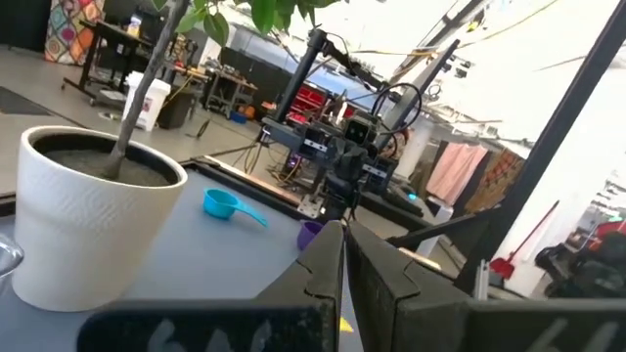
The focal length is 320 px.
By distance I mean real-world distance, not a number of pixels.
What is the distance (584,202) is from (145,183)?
15.128 ft

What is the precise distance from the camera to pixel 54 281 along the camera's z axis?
0.262 meters

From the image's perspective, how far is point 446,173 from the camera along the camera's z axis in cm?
467.1

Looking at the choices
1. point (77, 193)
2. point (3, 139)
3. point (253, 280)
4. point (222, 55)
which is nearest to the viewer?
point (77, 193)

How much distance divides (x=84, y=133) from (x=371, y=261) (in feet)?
1.153

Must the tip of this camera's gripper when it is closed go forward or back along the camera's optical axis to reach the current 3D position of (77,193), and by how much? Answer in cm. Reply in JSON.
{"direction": "forward", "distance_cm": 12.5}

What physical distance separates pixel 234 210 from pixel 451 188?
4514mm

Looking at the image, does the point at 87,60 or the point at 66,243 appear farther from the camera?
the point at 87,60

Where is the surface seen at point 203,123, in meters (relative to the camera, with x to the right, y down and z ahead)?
(-1.793, -0.892, 5.068)

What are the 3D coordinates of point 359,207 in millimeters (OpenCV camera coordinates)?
(161, 105, 1176)

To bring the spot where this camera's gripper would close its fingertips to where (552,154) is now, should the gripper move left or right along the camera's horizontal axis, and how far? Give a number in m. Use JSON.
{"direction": "right", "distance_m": 0.504}

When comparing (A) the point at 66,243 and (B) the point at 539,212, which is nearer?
(A) the point at 66,243

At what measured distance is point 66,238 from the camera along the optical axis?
0.814 ft

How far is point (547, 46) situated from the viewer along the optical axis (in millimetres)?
4010

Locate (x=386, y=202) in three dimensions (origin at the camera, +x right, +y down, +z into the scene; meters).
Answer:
(0.260, 0.086, 1.164)

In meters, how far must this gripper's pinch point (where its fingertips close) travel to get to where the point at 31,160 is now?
0.253

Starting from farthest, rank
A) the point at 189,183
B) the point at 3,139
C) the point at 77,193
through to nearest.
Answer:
the point at 3,139 → the point at 189,183 → the point at 77,193

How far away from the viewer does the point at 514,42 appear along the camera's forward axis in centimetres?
412.9

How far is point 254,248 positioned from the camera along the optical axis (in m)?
0.536

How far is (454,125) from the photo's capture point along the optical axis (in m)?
4.614

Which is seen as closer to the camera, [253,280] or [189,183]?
[253,280]

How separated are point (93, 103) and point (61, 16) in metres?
1.622

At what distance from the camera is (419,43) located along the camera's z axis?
13.837ft

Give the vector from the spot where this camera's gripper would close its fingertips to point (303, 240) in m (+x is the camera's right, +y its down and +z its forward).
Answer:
(-0.033, 0.097, 0.497)

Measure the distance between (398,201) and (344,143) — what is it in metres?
0.642

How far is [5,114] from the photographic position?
256.3 centimetres

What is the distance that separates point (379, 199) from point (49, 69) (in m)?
5.380
